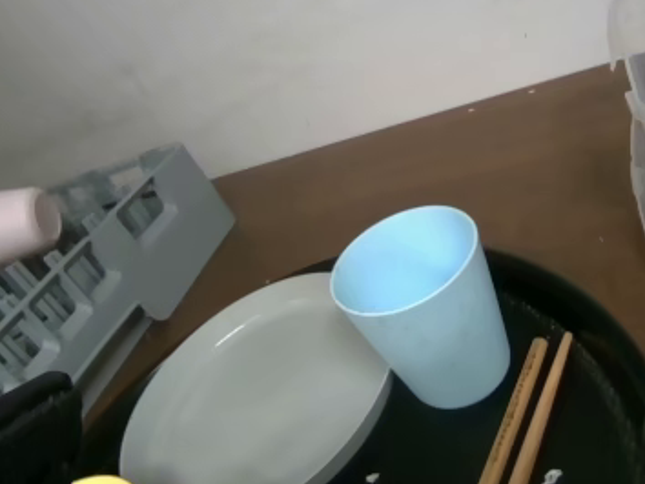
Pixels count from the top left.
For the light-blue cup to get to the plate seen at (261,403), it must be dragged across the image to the left.
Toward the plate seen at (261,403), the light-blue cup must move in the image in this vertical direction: down.
